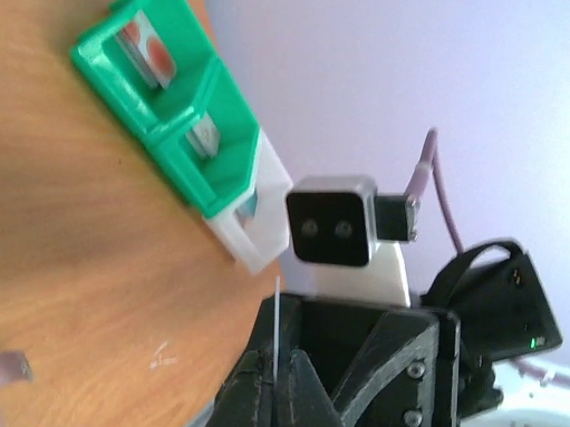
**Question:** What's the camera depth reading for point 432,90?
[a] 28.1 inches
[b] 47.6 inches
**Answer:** [a] 28.1 inches

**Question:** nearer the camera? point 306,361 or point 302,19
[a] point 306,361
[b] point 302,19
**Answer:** [a] point 306,361

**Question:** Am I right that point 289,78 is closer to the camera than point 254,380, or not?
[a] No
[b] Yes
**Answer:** [a] No

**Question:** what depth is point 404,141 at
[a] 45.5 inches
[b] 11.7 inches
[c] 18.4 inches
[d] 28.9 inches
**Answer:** [d] 28.9 inches

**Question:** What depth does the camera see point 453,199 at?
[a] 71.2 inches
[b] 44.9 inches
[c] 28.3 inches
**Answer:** [c] 28.3 inches

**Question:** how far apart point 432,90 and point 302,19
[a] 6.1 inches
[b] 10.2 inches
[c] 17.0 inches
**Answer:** [b] 10.2 inches

